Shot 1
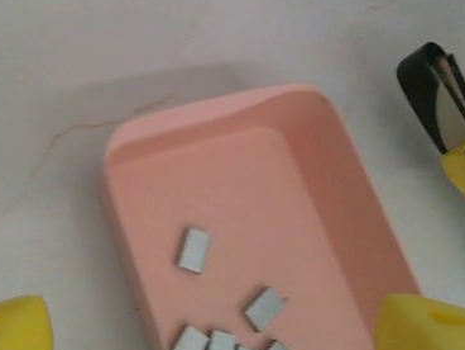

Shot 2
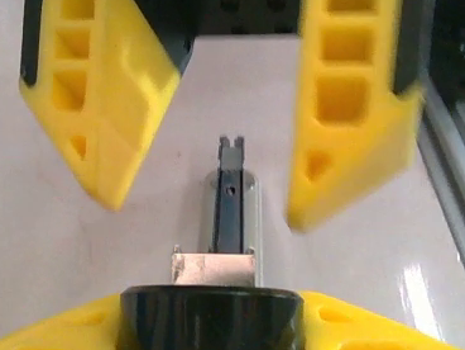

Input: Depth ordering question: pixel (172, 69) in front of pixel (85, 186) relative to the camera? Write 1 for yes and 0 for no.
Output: 0
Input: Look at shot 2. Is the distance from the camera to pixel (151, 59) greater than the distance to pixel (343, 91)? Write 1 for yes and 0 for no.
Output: 1
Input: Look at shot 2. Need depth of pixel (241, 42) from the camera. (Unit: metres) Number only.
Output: 0.430
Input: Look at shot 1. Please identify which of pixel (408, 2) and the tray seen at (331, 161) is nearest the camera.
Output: tray seen at (331, 161)
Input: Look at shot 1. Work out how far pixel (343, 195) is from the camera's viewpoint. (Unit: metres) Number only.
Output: 0.274
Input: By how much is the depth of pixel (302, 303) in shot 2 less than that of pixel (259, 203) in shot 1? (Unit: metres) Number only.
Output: 0.197
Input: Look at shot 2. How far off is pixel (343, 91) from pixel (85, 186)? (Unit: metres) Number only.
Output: 0.066
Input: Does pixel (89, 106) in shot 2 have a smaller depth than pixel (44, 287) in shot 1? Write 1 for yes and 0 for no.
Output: 1
